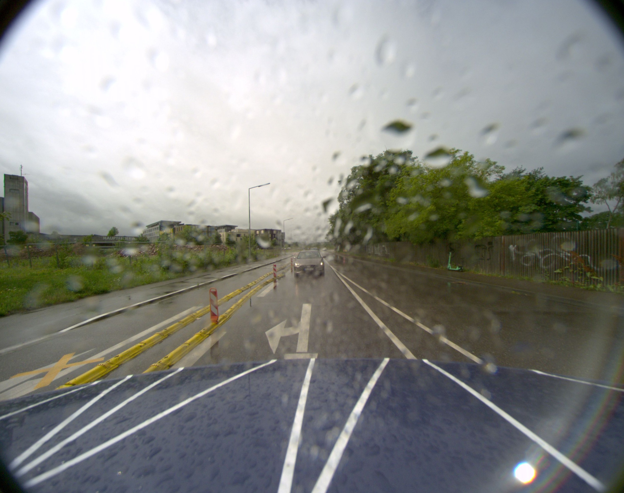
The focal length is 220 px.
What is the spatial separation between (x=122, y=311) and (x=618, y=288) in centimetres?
1492

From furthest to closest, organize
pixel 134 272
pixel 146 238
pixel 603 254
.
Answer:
1. pixel 146 238
2. pixel 134 272
3. pixel 603 254

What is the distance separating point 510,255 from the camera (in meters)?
10.5

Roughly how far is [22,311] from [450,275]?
679 inches

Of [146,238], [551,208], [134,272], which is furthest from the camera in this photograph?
[146,238]

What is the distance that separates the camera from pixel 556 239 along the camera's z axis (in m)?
8.63

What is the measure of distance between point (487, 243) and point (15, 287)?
72.3ft

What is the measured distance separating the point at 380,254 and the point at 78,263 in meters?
27.4

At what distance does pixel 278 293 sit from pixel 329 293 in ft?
6.33

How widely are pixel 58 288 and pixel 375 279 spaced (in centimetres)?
1295

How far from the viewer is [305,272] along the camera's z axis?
1205 centimetres

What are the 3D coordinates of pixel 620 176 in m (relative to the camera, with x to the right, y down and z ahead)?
(63.37, -15.02, 45.28)

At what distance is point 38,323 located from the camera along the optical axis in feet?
16.3

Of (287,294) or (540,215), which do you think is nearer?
(287,294)

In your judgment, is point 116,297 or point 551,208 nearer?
point 116,297

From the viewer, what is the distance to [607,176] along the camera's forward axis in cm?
4690

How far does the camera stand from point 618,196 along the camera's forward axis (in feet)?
149

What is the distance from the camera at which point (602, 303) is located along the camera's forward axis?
625 cm

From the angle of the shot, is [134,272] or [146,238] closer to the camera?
[134,272]

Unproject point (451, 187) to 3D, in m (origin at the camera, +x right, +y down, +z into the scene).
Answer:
(8.93, -3.96, 14.12)

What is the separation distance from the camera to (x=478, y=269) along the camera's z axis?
1238cm

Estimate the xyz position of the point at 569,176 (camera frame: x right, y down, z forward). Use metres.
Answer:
(50.98, -14.43, 43.55)

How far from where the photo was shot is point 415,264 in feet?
62.1
